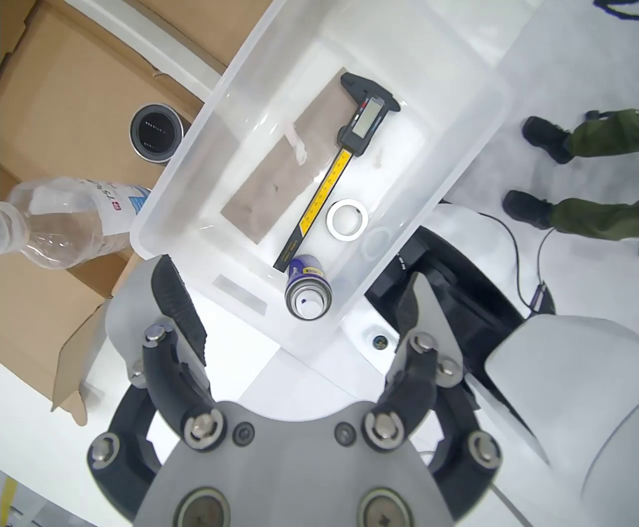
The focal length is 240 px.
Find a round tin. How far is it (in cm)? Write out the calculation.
Location: (156, 131)
Endpoints: (141, 156), (169, 106)
Size in the image = sqrt((169 - 141)^2 + (156 - 106)^2) = 57 px
Physical size: about 5.0 cm
Depth = focal length * physical size / size in the image = 240 * 5.0 / 57 = 21.1 cm
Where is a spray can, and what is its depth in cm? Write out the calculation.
Location: (308, 291)
Endpoints: (285, 288), (330, 288)
Size in the image = 330 - 285 = 45 px
Physical size: about 4.0 cm
Depth = focal length * physical size / size in the image = 240 * 4.0 / 45 = 21.3 cm
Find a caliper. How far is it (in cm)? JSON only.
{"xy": [334, 175], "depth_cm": 27.5}
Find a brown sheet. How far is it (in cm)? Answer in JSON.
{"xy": [284, 169], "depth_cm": 27.9}
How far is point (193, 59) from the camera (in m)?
0.251
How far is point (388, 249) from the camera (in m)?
0.216
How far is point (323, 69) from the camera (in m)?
0.257
